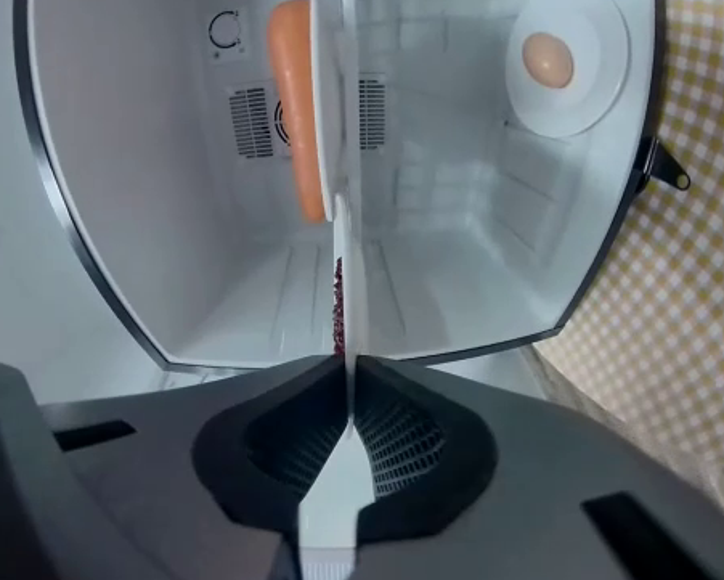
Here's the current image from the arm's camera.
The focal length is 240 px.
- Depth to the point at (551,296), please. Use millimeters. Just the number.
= 234
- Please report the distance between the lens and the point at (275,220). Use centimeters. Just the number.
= 33.9
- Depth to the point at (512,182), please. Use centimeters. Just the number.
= 25.6
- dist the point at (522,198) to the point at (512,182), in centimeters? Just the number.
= 2.6
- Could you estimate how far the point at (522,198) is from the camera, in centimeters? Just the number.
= 24.8
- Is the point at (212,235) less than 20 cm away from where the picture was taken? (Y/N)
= N
